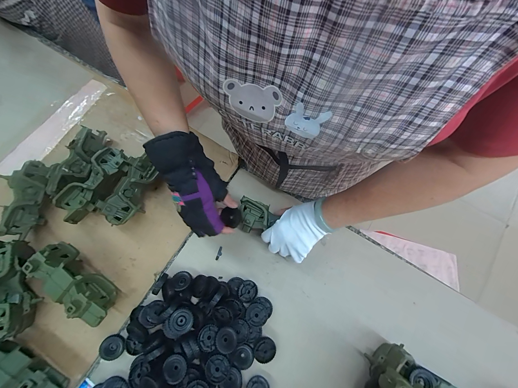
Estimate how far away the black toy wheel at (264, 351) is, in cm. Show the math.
Endpoints: (264, 336), (264, 363)
Real size ≈ 5.3 cm
Apparent size = 363 - 336 = 27 px
Focal length ≈ 220 px
Distance = focal length · real size / apparent size = 220 · 5.3 / 27 = 43.2 cm
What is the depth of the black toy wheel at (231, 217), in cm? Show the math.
Endpoints: (220, 217), (242, 217)
Real size ≈ 4.5 cm
Apparent size = 242 - 220 = 22 px
Distance = focal length · real size / apparent size = 220 · 4.5 / 22 = 45.0 cm
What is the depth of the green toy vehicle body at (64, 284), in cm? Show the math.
Endpoints: (37, 251), (106, 316)
Real size ≈ 19.0 cm
Apparent size = √((106 - 37)² + (316 - 251)²) = 95 px
Distance = focal length · real size / apparent size = 220 · 19.0 / 95 = 44.0 cm
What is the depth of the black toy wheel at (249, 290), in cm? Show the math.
Endpoints: (247, 279), (247, 303)
Real size ≈ 4.9 cm
Apparent size = 303 - 279 = 24 px
Distance = focal length · real size / apparent size = 220 · 4.9 / 24 = 44.9 cm
